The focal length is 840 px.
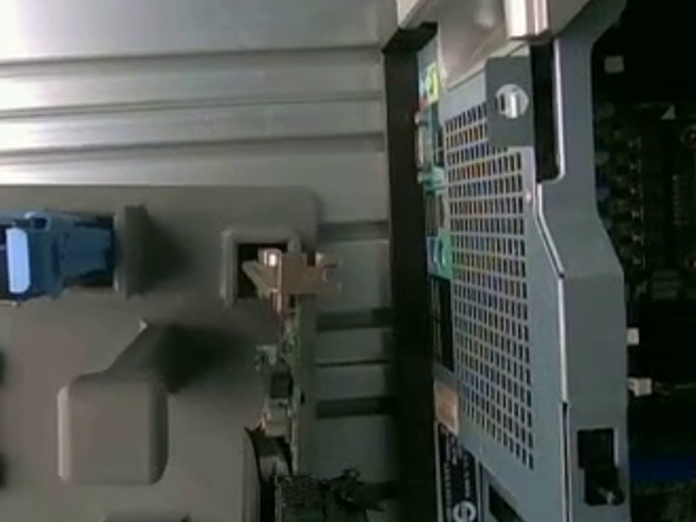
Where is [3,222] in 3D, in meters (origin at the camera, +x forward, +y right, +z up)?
(0.212, -0.091, 0.010)

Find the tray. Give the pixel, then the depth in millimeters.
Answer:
(106, 430), 227 millimeters

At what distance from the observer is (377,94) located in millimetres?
376

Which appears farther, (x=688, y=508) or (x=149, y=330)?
(x=688, y=508)

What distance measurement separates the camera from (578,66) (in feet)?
0.748

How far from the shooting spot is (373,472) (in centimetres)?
38.4

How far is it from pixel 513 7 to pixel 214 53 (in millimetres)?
180

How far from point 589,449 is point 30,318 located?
24.6 cm

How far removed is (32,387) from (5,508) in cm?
5.6

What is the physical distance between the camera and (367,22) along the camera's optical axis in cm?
37.3

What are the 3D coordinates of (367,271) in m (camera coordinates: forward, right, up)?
(0.379, 0.008, -0.005)

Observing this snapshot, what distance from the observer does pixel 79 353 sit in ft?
1.183

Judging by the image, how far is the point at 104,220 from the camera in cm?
32.0

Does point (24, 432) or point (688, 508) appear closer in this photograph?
point (24, 432)

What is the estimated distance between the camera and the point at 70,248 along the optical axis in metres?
0.254

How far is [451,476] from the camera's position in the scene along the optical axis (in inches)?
14.59

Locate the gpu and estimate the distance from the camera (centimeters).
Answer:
(286, 377), 30.2 centimeters

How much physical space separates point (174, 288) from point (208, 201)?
0.136ft

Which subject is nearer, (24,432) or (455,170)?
(455,170)
